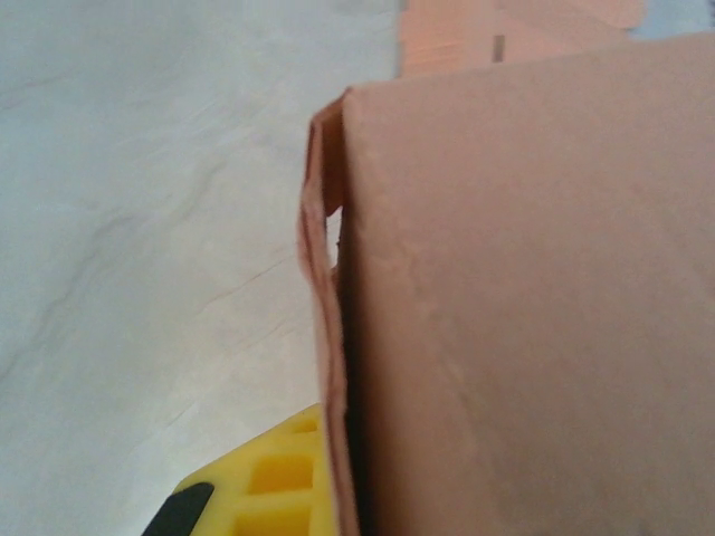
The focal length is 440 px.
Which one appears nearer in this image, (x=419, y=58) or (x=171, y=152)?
(x=171, y=152)

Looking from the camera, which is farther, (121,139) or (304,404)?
(304,404)

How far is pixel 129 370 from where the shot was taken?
21.6 centimetres

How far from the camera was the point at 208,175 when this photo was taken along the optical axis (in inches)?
9.14

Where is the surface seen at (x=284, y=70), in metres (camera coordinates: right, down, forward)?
(-0.038, -0.114, 0.250)

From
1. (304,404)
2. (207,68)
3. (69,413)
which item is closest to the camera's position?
(69,413)

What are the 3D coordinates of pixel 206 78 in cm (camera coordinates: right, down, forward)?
(-7.7, -10.1, 23.2)

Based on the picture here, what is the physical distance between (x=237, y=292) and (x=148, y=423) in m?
0.079

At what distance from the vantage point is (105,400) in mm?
212

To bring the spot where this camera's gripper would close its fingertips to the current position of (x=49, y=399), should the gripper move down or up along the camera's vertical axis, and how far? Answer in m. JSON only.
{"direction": "down", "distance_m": 0.025}

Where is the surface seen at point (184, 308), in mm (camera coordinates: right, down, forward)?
(-86, 20, 227)

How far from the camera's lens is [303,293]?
25.5cm

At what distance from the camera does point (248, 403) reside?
0.791ft

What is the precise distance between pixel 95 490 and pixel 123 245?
0.120m

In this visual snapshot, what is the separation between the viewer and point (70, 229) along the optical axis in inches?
8.09

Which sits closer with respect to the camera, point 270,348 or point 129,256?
point 129,256

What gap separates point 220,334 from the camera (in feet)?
0.771

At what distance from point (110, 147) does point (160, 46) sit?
0.059 meters

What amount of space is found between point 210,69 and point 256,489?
0.225 metres

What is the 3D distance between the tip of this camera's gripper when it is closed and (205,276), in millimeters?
162

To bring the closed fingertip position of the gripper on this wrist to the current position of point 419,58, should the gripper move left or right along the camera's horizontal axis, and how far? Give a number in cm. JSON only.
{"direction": "right", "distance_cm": 4.2}

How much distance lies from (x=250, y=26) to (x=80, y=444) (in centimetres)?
23.3

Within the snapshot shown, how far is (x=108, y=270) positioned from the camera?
0.212 meters

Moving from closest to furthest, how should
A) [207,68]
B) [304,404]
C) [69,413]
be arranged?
[69,413] < [207,68] < [304,404]

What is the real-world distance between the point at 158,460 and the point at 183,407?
2.9 cm

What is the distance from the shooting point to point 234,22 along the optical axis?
0.238 meters

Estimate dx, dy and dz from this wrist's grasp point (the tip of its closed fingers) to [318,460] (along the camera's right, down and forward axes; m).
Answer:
(-0.006, -0.005, -0.023)
